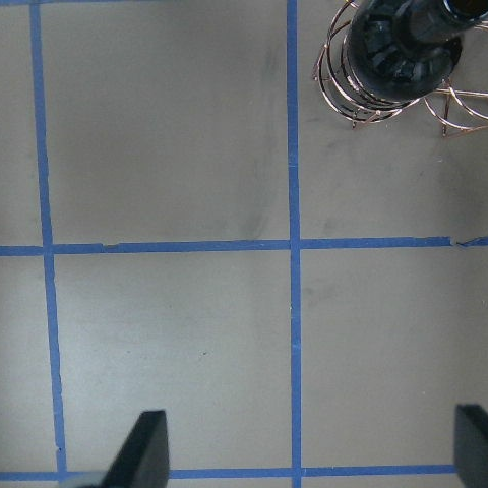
You're trying to reach the bottle @ (405, 45). Move left or right?
right
Looking at the wrist camera feed, what's the up/down separation between the bottle @ (405, 45) and the gripper's pointing line in cm?
up: 16.0 centimeters
Determine if the end effector, advanced 23 centimeters along its pointing direction, would still be short of the bottle @ (405, 45).
no
